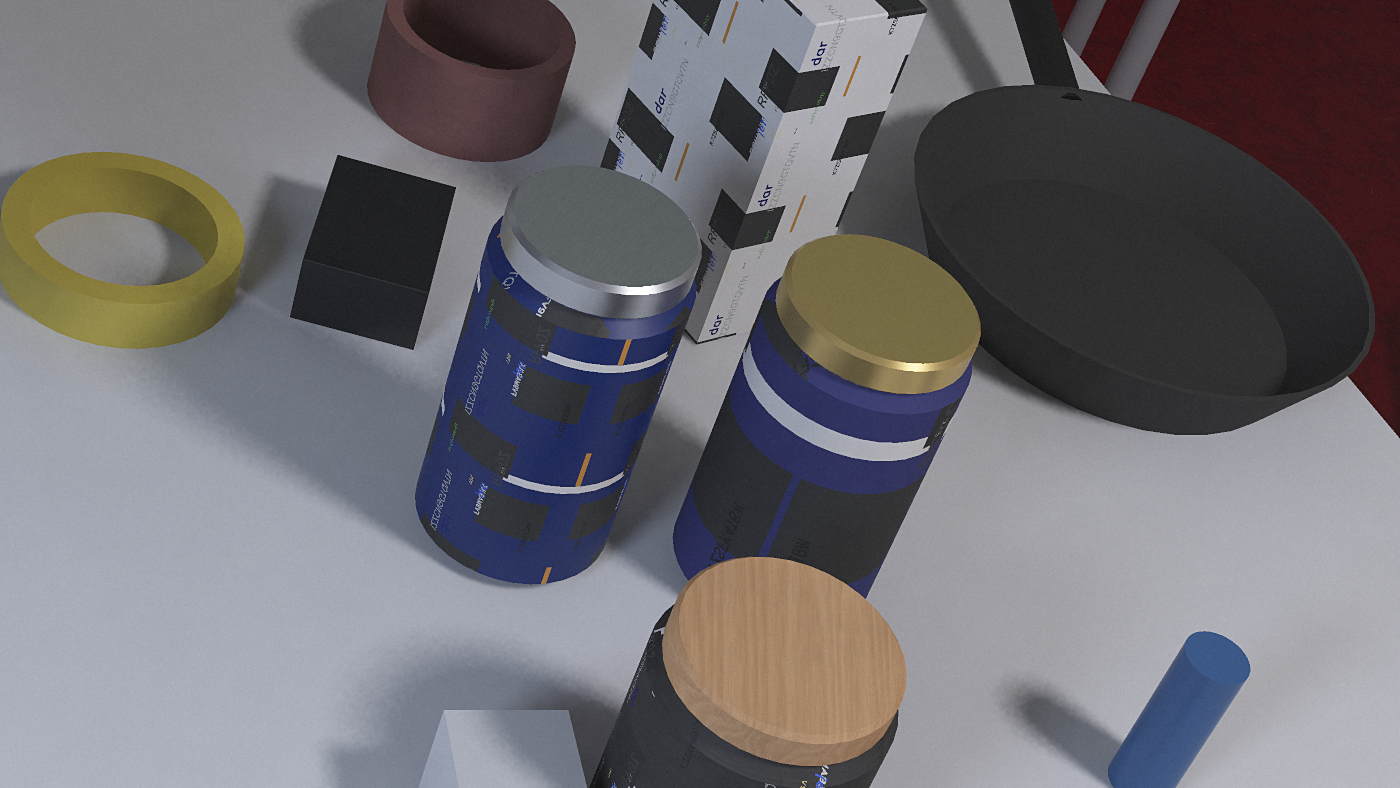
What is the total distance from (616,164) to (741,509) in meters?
0.237

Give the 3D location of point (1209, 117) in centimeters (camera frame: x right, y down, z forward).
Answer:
(58.9, -32.0, 270.4)

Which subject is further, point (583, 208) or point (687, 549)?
point (687, 549)

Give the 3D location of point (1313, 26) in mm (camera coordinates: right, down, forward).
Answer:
(775, -465, 2955)

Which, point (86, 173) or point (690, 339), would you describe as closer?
point (86, 173)

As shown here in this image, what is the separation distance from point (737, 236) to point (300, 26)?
0.907 feet

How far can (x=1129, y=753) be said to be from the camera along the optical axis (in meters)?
0.907

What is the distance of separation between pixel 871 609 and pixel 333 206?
33.6 cm

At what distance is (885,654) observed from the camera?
0.772 m

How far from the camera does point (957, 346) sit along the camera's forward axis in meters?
0.852

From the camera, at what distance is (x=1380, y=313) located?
2494mm

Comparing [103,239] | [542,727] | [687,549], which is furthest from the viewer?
[103,239]

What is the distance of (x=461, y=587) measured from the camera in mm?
897

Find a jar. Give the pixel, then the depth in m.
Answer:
[557,373], 0.830 m

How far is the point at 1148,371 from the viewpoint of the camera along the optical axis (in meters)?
1.127

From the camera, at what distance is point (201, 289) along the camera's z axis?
3.100 feet

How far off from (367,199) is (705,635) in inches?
13.06

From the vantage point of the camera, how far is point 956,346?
851 mm
